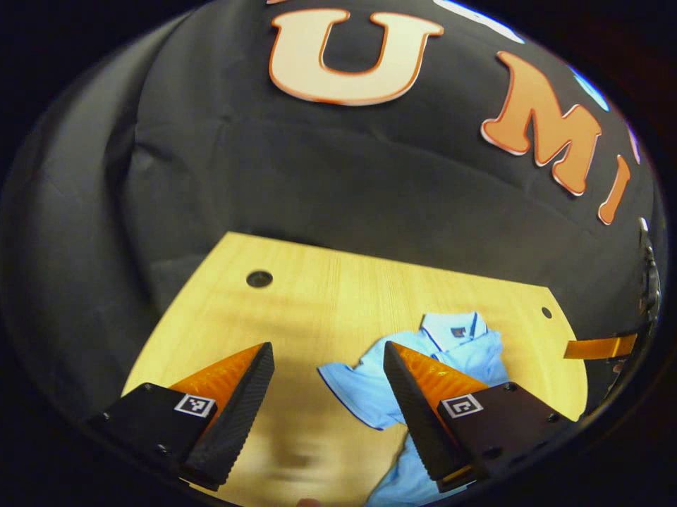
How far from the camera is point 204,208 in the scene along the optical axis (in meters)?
0.468

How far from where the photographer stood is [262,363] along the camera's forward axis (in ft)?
0.390

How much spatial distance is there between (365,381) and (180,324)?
33.6cm

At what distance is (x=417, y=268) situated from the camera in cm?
54.5

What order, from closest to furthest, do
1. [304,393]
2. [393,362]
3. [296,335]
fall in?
[393,362], [304,393], [296,335]

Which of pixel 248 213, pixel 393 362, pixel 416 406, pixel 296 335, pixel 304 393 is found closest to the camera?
pixel 416 406

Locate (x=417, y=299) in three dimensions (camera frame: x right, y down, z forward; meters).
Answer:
(0.172, 0.113, 0.462)

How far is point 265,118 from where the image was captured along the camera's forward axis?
354 millimetres

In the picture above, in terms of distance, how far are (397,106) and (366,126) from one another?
0.074m

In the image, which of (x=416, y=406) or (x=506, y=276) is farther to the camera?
(x=506, y=276)

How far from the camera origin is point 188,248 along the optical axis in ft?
1.624

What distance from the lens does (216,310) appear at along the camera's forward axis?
36.6 centimetres

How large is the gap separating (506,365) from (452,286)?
265mm

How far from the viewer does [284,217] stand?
0.505 metres

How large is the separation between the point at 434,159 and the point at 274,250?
1.400 ft

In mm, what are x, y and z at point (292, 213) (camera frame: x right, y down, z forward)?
(-104, -104, 494)

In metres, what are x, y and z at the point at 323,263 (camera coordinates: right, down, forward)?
(-0.036, 0.025, 0.528)

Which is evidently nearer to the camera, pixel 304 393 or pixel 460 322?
pixel 304 393

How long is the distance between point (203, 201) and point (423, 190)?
1.615ft

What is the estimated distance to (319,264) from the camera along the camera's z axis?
0.522 meters

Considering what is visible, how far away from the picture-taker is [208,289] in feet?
1.319

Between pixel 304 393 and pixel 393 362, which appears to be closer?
pixel 393 362

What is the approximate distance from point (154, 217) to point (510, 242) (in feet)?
2.868
